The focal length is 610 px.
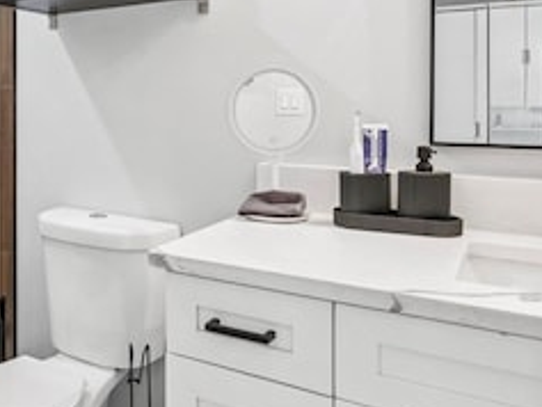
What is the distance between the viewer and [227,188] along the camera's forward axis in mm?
1644

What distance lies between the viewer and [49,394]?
1476 mm

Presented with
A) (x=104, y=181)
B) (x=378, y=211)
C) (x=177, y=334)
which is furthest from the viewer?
(x=104, y=181)

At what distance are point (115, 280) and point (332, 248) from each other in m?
0.63

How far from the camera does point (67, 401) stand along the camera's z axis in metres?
1.45

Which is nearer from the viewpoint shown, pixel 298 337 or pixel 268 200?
pixel 298 337

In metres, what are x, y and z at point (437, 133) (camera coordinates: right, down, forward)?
(0.35, -0.17, 1.45)

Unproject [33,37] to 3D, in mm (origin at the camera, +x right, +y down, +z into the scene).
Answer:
(-772, -534, 1809)

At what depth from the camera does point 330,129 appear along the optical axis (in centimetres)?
153

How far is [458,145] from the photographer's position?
1446 mm

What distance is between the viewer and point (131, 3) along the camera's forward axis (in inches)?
64.3

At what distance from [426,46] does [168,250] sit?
75cm

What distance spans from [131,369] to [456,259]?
0.87 m

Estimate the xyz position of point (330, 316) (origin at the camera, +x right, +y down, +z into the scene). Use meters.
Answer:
(0.08, 0.17, 1.04)

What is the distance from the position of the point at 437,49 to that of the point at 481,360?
0.72m

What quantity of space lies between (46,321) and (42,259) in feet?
0.65

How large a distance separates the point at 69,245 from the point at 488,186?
3.34 feet

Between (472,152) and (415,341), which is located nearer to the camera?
(415,341)

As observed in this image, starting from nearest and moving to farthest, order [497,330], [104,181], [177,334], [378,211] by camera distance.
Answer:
[497,330]
[177,334]
[378,211]
[104,181]

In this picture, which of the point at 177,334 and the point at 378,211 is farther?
the point at 378,211

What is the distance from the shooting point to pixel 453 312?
3.17 ft

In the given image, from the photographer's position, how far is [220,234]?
129 cm

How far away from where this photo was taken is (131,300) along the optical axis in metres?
1.59
